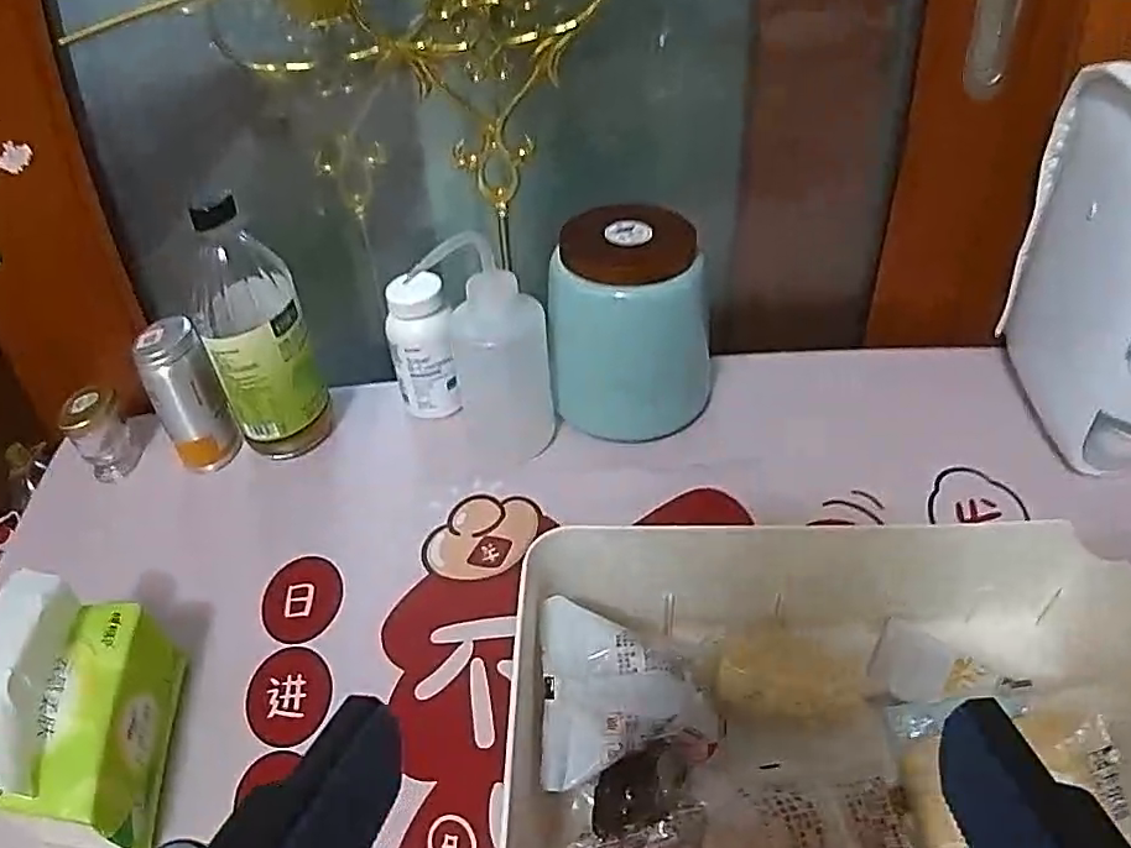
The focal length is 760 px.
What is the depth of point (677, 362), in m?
0.487
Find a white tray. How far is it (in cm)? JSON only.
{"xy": [532, 694], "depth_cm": 32.3}
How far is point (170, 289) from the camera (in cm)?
49.4
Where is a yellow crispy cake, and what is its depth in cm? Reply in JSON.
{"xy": [786, 675], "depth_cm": 35.8}
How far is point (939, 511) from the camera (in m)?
0.490
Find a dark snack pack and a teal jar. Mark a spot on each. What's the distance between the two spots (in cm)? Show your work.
Dark snack pack: at (637, 792), depth ~ 31.4 cm
Teal jar: at (631, 329), depth ~ 45.4 cm
Gap across the image ~ 23.2 cm
Depth gap = 45.4 - 31.4 = 14.0 cm
Straight-line distance = sqrt(gap across the image**2 + depth gap**2) = sqrt(23.2**2 + 14.0**2) = 27.1 cm
